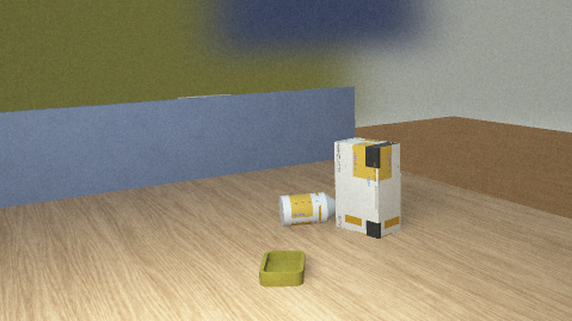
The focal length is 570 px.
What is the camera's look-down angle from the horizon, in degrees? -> approx. 12°
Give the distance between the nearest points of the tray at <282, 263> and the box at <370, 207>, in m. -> approx. 0.173 meters
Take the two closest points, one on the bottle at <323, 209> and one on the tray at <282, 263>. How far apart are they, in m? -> approx. 0.164 meters
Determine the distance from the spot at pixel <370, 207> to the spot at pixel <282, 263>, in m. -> approx. 0.212 meters
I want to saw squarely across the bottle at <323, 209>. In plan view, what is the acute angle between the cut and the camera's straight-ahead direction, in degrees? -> approx. 10°
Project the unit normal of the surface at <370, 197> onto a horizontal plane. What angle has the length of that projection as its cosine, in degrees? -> approx. 0°
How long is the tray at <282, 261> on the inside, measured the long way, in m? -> approx. 0.082 meters
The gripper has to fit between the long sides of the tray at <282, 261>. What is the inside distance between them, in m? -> approx. 0.055 meters
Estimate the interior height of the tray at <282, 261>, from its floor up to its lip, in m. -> approx. 0.015 meters
